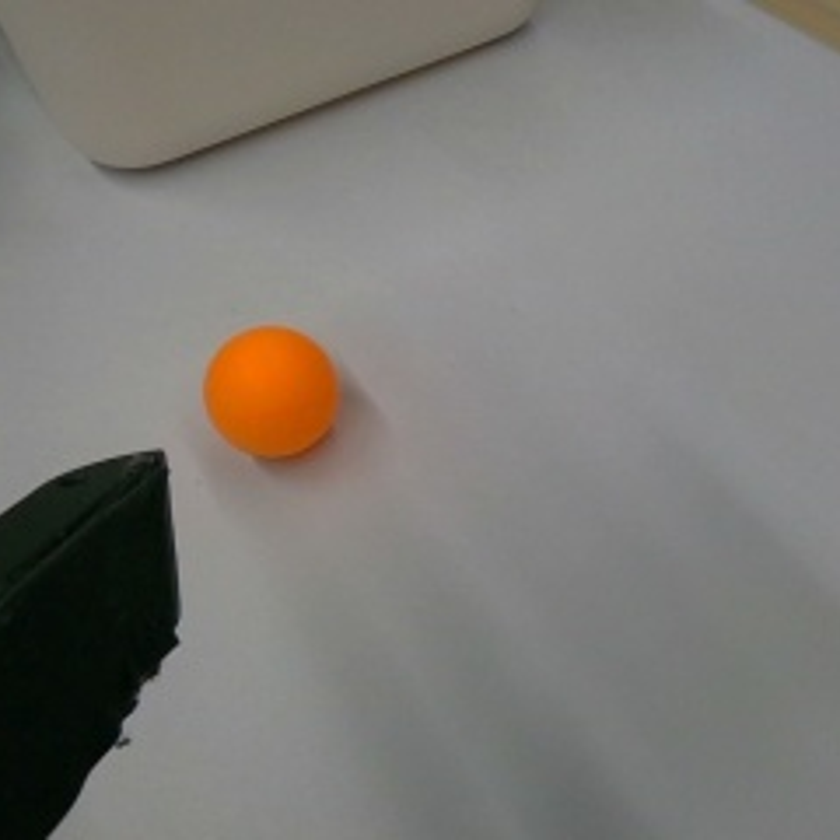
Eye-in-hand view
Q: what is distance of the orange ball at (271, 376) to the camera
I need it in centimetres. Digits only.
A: 21.7
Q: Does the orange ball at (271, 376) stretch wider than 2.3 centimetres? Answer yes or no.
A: Yes.
